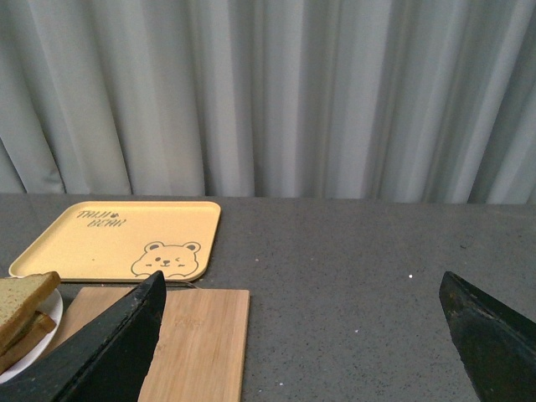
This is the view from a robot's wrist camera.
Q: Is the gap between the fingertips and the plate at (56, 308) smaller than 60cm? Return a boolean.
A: true
